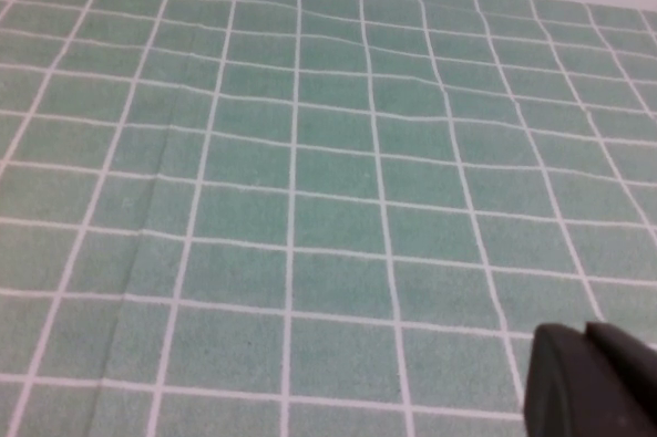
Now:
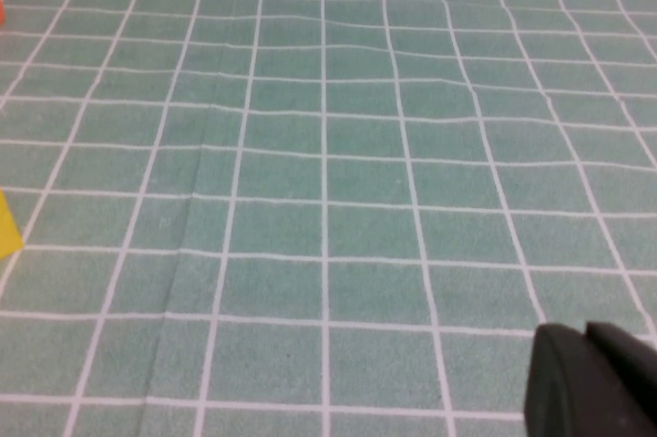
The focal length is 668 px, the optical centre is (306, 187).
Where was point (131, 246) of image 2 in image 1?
[91, 224]
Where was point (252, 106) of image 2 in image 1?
[222, 90]
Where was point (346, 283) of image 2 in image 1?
[311, 274]
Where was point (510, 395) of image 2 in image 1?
[468, 392]
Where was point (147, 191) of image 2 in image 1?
[111, 169]
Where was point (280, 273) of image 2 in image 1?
[245, 260]
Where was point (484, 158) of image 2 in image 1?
[452, 158]
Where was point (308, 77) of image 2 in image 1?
[281, 65]
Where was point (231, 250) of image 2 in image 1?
[195, 234]
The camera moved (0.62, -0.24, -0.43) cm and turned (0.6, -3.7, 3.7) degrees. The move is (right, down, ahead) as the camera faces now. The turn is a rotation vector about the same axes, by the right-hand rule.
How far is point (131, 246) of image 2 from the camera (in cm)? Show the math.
Match in image 1: (91, 224)
Lens distortion: small
Without the rotation = (91, 224) rotated by (-0.6, 3.7, -3.7) degrees = (141, 242)
Disparity in x = 141 − 131 = 10 px
Pixels from centre = 141 − 306 = -165 px
Depth = (focal length × move right − pixels from centre × move ahead) ÷ disparity = (668 × 0.62 − (-165) × (-0.43)) ÷ 10 = (414.16 − 70.95) ÷ 10 = 343.21 ÷ 10 = 34.3 cm
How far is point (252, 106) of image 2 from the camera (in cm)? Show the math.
Match in image 1: (222, 90)
Lens distortion: small
Without the rotation = (222, 90) rotated by (-0.6, 3.7, -3.7) degrees = (260, 102)
Disparity in x = 260 − 252 = 8 px, too small to triangulate
Depth by eye ≈ 43.5 cm
